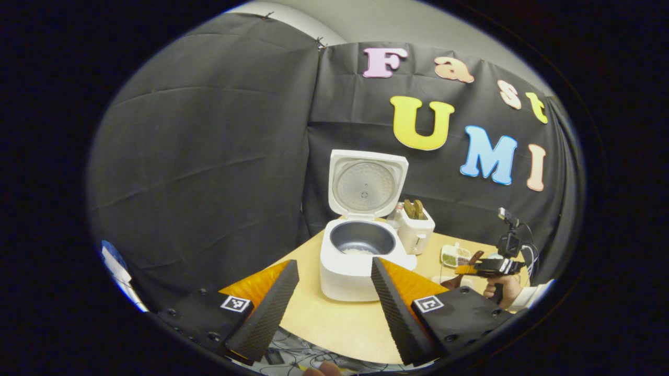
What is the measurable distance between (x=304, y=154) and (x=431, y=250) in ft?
3.274

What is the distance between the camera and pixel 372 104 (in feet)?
2.831

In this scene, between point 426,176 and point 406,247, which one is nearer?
point 406,247

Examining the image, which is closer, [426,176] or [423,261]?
[423,261]

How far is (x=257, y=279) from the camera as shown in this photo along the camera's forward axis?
9.9cm

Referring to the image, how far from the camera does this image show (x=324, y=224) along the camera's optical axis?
3.984 feet

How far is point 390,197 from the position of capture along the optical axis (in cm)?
57.6

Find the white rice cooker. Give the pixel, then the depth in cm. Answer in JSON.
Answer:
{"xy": [349, 271], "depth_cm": 31.8}

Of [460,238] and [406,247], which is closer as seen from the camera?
[406,247]

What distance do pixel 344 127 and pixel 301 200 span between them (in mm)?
659

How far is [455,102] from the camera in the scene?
2.032ft

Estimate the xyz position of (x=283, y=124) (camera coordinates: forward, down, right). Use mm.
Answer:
(871, -443, -306)

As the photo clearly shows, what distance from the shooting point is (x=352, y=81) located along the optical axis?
2.880 feet

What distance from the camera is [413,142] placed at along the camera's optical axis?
0.817 meters

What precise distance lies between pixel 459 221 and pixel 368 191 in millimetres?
681

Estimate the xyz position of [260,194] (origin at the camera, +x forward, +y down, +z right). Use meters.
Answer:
(0.849, 0.022, -0.413)

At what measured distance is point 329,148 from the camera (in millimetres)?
1057

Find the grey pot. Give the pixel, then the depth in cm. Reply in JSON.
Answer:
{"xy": [360, 242], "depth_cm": 60.9}

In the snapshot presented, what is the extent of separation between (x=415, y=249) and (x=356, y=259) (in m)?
0.401
